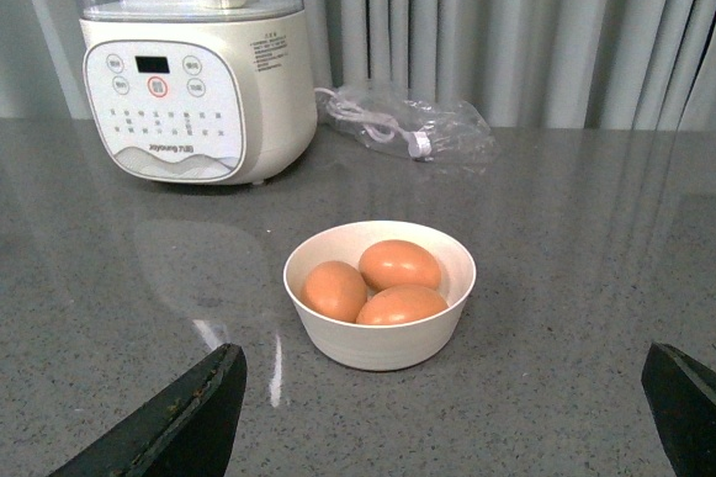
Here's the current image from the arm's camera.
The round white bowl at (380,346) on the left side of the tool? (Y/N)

Y

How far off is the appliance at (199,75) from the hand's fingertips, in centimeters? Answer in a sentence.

The gap from the gripper tips to the appliance at (199,75) is around 41.7 centimeters.

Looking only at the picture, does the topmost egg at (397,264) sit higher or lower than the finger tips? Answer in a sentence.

In the picture, the topmost egg at (397,264) appears higher than the finger tips.

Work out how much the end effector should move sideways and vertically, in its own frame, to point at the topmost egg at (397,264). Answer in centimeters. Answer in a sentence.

Move the gripper 0.7 centimeters to the left and 10.3 centimeters down.

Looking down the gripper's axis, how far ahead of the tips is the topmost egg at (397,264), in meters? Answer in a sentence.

The forward distance from the fingertips along the tool axis to the topmost egg at (397,264) is 0.202 meters.

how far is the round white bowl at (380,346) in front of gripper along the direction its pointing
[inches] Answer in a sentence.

Looking down the gripper's axis, the fingertips are behind the round white bowl at (380,346) by 5.2 inches.

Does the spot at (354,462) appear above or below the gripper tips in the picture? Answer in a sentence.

In the picture, the spot at (354,462) is below the gripper tips.

